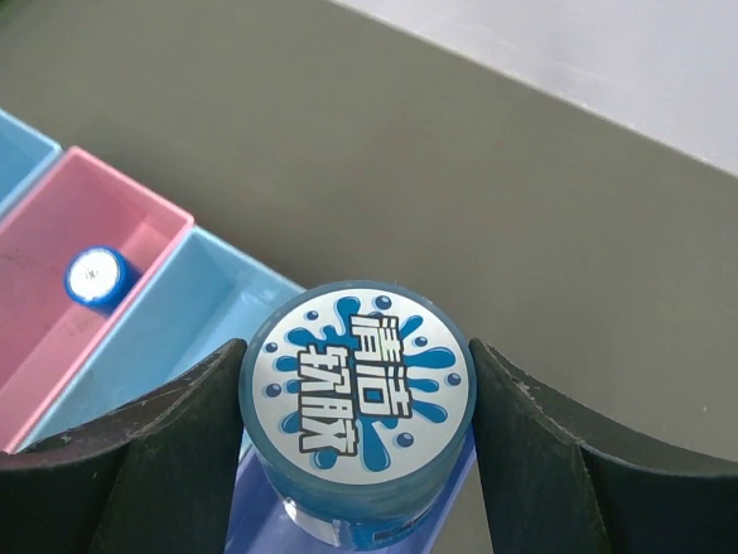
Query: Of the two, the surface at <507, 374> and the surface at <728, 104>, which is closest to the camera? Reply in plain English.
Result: Looking at the surface at <507, 374> and the surface at <728, 104>, what sits nearer the lens is the surface at <507, 374>.
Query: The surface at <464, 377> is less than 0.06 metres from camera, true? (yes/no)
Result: No.
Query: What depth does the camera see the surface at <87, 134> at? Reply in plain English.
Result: Looking through the camera, the surface at <87, 134> is about 0.318 metres away.
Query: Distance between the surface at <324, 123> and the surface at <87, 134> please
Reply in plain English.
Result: The distance of the surface at <324, 123> from the surface at <87, 134> is about 0.153 metres.
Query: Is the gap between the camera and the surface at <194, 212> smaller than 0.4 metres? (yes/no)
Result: Yes.
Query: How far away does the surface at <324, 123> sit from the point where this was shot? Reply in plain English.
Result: The depth of the surface at <324, 123> is 0.318 metres.
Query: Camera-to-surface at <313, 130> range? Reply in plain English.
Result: The distance between the lens and the surface at <313, 130> is 0.316 metres.
